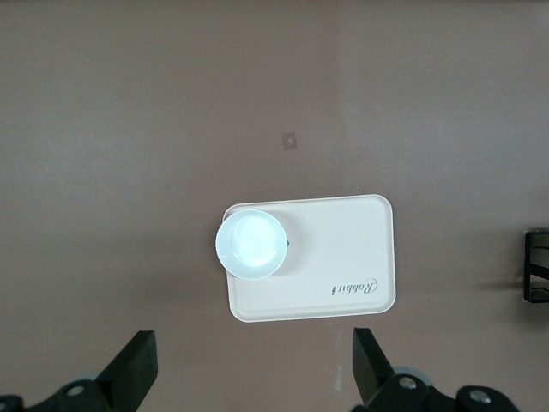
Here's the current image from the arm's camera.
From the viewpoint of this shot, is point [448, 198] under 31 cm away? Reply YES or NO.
NO
